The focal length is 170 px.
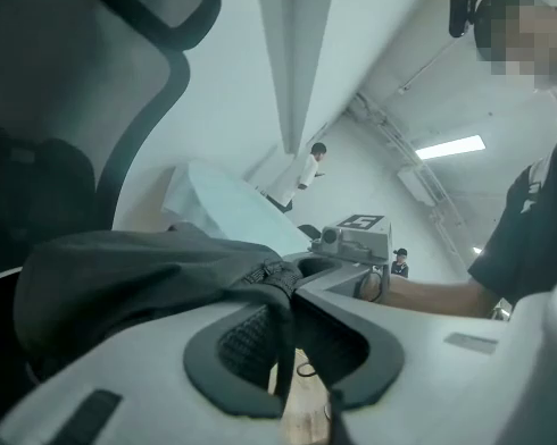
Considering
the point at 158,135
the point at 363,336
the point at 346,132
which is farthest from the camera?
the point at 346,132

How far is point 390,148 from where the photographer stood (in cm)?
341.2

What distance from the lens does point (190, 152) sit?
29.56 inches

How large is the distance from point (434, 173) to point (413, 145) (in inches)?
32.27

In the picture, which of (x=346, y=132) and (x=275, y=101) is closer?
(x=275, y=101)

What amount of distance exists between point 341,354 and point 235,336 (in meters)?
0.050

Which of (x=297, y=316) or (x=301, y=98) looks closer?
(x=297, y=316)

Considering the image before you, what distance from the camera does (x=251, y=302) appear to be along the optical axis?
0.302 ft

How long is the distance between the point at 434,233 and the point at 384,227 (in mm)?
5519

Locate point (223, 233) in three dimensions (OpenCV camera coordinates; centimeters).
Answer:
(-14.6, 3.0, 44.4)

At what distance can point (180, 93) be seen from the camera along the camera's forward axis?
316 mm

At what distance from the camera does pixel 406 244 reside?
3906 mm

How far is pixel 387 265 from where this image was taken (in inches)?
7.15

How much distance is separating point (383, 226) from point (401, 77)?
3.017m

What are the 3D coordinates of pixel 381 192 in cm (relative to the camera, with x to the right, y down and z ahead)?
(248.9, -70.2, 373.3)

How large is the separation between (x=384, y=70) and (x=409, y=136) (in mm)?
1396

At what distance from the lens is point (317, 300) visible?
3.51 inches

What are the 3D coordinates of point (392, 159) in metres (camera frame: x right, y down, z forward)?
(2.797, -1.508, 3.556)

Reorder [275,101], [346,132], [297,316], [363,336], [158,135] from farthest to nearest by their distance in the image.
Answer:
[346,132] → [275,101] → [158,135] → [297,316] → [363,336]

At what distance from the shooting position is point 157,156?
57.4 cm

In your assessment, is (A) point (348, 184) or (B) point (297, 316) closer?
(B) point (297, 316)

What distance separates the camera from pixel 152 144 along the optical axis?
51.2 cm

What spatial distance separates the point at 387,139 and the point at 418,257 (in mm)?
3282
